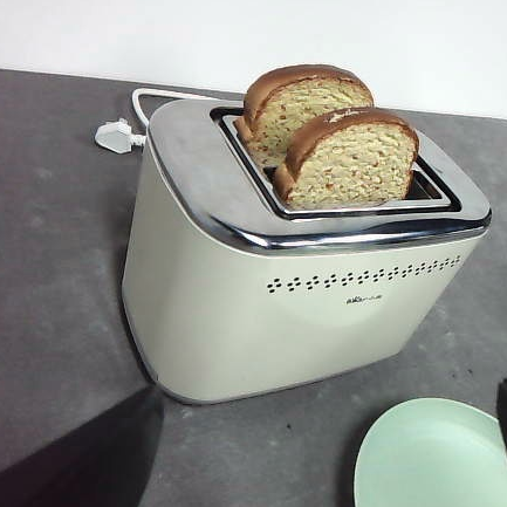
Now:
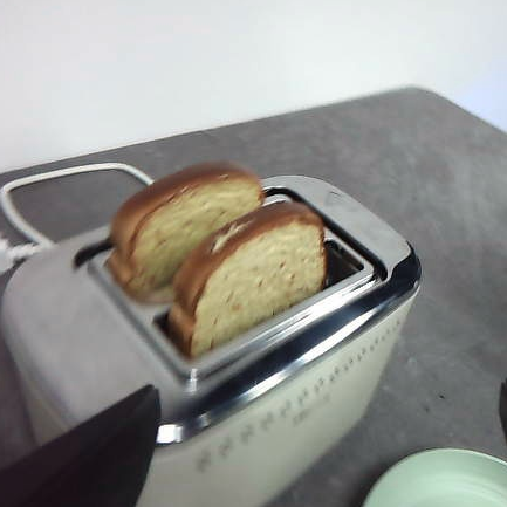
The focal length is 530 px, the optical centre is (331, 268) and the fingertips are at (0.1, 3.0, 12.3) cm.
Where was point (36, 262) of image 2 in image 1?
[181, 103]
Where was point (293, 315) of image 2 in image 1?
[373, 207]
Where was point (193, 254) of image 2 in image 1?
[311, 122]
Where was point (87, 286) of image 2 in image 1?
[217, 130]
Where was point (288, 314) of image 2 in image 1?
[369, 205]
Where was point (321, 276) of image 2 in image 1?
[402, 196]
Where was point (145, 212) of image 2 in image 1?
[280, 84]
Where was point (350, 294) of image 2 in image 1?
[425, 211]
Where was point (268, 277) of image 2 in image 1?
[361, 171]
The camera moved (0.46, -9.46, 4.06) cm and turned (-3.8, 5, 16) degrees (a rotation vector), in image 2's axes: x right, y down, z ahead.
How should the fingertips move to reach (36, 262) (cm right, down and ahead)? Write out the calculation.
Match in image 1: (181, 103)
Lens distortion: small
Without the rotation = (181, 103) rotated by (3.8, -5, -16) degrees = (79, 115)
Shift in y = 115 − 262 = -147 px
Pixels from centre = 115 − 268 = -153 px
Depth = (focal length × move down − pixels from centre × move ahead) / shift = (530 × (-9.46) − (-153) × 4.06) / (-147) = (-5013.8 − (-621.18)) / (-147) = -4392.62 / (-147) = 29.9 cm
Right of the camera = (x − centre x) × depth / focal length = (36 − 331) × 29.9 / 530 = -16.6 cm
Down from the camera = (y − centre y) × depth / focal length = (262 − 268) × 29.9 / 530 = -0.3 cm
Offset = (right, down, depth) − fingertips = (-16.6, -0.3, 29.9) − (0.1, 3.0, 12.3) = (-16.7, -3.3, 17.6) cm
Between the fingers? no
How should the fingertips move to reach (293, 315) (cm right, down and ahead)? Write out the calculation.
Match in image 1: (373, 207)
Lens distortion: small
Without the rotation = (373, 207) rotated by (3.8, -5, -16) degrees = (304, 169)
Shift in y = 169 − 315 = -146 px
Pixels from centre = 169 − 268 = -99 px
Depth = (focal length × move down − pixels from centre × move ahead) / shift = (530 × (-9.46) − (-99) × 4.06) / (-146) = (-5013.8 − (-401.94)) / (-146) = -4611.86 / (-146) = 31.6 cm
Right of the camera = (x − centre x) × depth / focal length = (293 − 331) × 31.6 / 530 = -2.3 cm
Down from the camera = (y − centre y) × depth / focal length = (315 − 268) × 31.6 / 530 = 2.8 cm
Offset = (right, down, depth) − fingertips = (-2.3, 2.8, 31.6) − (0.1, 3.0, 12.3) = (-2.4, -0.2, 19.3) cm
Between the fingers? no
